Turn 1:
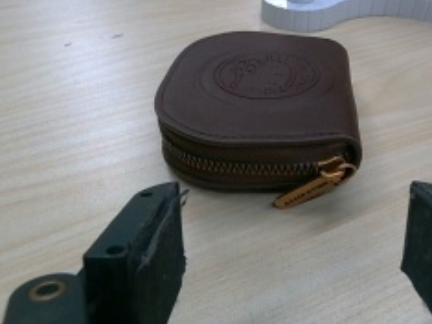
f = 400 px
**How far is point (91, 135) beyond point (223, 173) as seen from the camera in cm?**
5 cm

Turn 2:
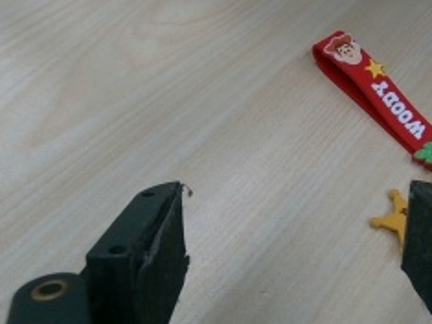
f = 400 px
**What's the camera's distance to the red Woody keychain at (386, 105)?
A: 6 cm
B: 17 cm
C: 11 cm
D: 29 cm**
B

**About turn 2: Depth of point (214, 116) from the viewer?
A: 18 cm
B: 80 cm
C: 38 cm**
A

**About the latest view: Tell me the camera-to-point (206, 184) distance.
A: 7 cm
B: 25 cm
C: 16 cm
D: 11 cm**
C

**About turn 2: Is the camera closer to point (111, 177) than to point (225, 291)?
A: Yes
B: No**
B

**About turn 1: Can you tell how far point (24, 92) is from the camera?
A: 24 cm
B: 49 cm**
A

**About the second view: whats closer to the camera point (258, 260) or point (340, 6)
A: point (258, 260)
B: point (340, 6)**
A

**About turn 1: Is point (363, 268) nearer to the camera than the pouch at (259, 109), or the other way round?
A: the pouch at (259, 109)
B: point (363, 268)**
B

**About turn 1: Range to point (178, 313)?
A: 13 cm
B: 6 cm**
A

